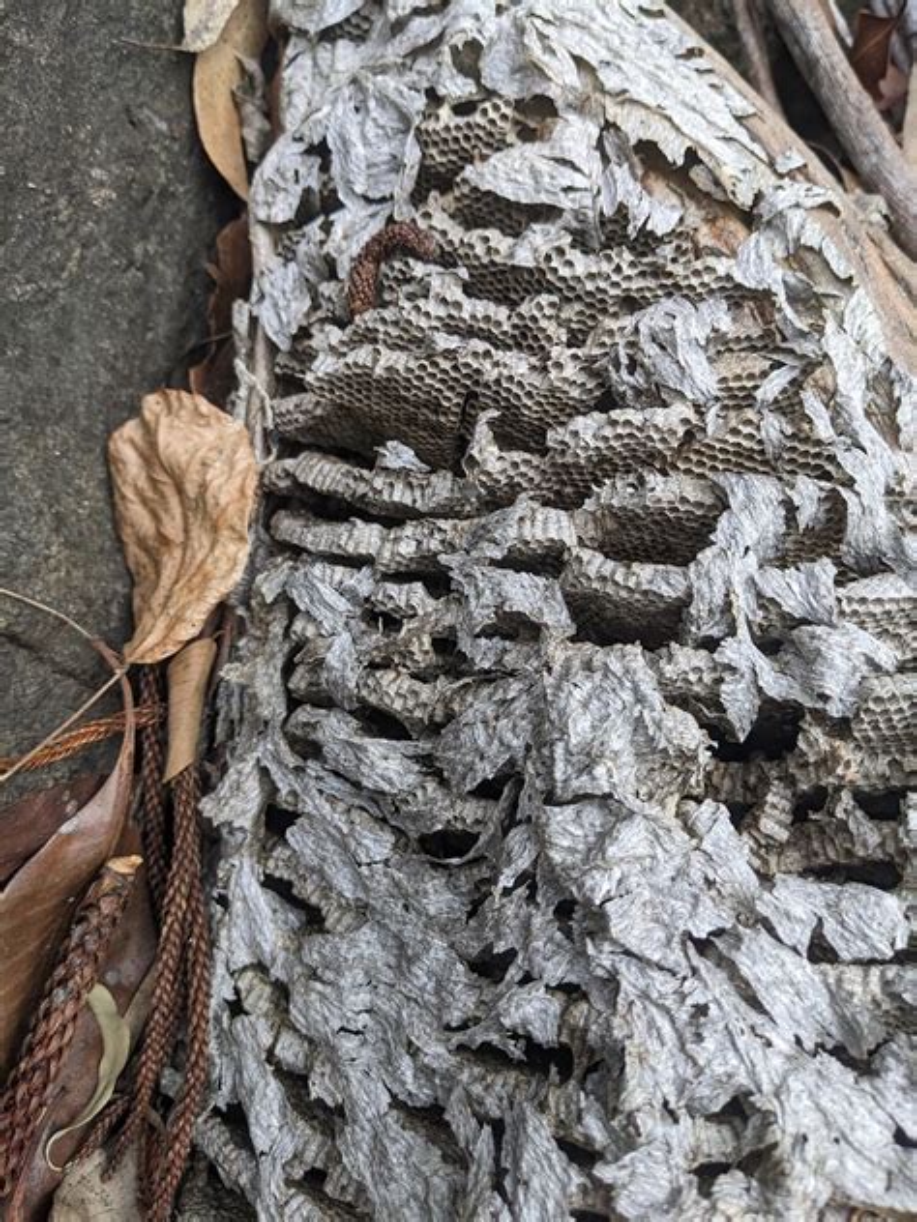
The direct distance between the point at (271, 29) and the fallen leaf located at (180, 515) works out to 15.7 cm.
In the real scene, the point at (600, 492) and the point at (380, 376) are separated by 7.0 cm, point to point.
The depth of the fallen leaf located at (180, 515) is 46.0 cm.
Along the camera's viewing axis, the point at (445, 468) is 45.5 cm out.
